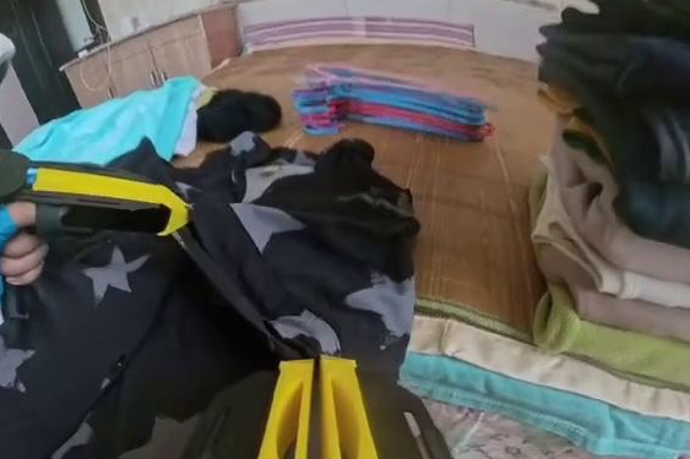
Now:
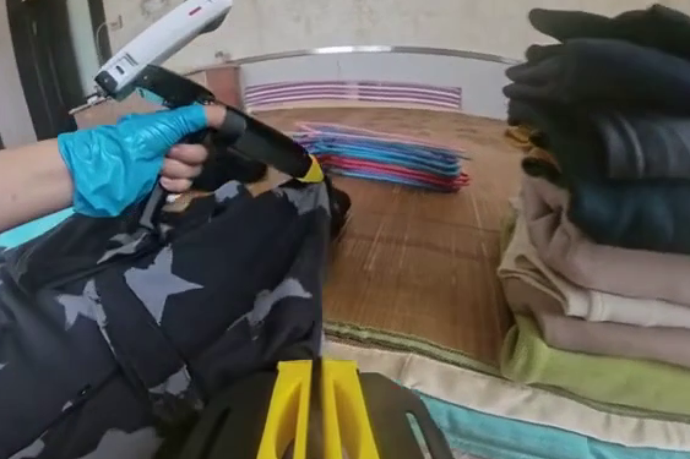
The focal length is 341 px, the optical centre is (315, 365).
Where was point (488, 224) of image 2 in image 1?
[515, 179]
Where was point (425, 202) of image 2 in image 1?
[450, 153]
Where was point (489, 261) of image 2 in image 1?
[519, 220]
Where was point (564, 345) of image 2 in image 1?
[594, 319]
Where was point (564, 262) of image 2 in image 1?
[600, 240]
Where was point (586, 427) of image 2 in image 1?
[608, 395]
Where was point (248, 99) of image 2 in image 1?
[248, 39]
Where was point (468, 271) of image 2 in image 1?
[499, 231]
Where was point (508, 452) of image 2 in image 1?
[536, 414]
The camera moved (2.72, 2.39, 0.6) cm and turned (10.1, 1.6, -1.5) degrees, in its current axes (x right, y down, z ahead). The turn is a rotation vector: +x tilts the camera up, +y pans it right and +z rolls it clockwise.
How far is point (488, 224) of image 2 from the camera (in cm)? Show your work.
Match in image 1: (515, 179)
Lens distortion: too large to triangulate
Depth ≈ 45.8 cm
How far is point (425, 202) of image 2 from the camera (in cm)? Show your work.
Match in image 1: (450, 153)
Lens distortion: too large to triangulate
Depth ≈ 51.6 cm
